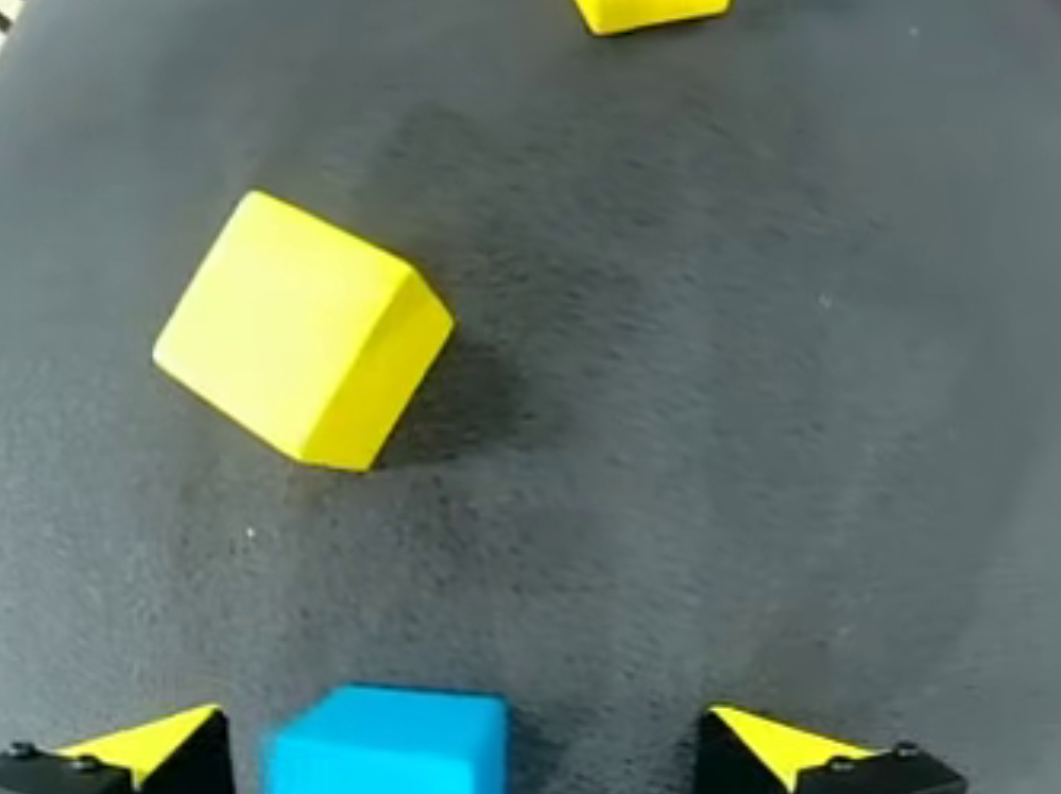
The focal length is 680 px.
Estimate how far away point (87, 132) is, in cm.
13.1
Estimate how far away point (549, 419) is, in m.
0.110
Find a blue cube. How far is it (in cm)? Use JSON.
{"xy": [387, 776], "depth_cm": 8.1}
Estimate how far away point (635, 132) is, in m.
0.110
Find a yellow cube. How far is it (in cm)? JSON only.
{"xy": [301, 330], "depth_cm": 8.5}
